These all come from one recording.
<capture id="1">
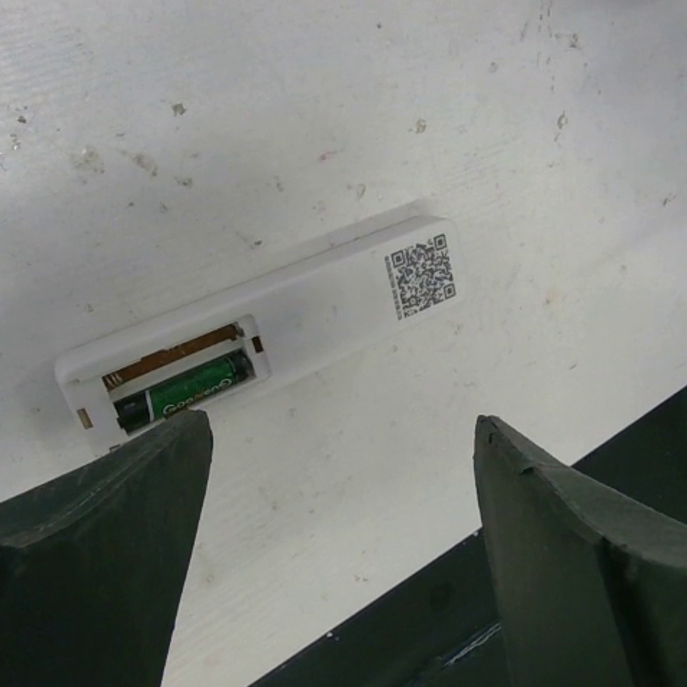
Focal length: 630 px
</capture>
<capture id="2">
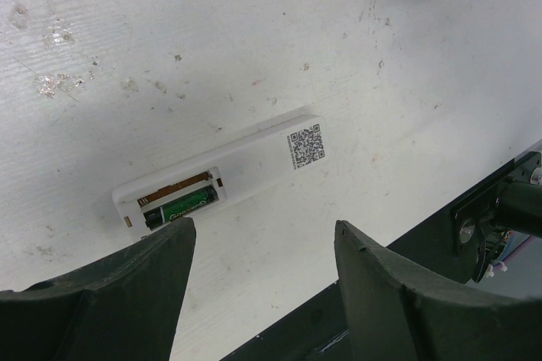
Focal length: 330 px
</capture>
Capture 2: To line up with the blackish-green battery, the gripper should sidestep left.
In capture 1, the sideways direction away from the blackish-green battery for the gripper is right.
